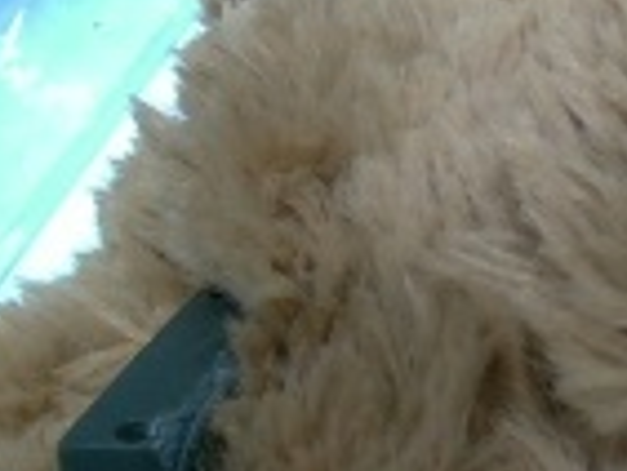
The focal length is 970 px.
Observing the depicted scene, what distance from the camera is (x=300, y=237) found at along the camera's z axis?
82 mm

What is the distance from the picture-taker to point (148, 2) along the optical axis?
0.31m

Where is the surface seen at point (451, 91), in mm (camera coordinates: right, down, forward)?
(12, -12, 83)

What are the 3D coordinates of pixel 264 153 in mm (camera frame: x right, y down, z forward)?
(-4, -7, 88)

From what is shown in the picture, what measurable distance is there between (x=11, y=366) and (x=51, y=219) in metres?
0.17

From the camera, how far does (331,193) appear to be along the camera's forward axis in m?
0.08

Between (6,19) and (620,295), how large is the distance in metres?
0.29

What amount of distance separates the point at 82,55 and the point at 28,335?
0.22 m

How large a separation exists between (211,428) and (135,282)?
2.6 centimetres

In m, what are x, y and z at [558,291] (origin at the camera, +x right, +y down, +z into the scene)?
(0.018, 0.004, 0.070)

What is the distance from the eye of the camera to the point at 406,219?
0.08 metres

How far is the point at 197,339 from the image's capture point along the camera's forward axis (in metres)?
0.09

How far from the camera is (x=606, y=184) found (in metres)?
0.07

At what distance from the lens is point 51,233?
0.874 ft

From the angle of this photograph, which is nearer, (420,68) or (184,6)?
(420,68)

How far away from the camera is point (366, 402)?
7.3cm

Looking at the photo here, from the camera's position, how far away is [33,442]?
0.310 ft

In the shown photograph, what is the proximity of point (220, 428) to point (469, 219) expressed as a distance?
0.082 feet

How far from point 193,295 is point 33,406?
19 millimetres
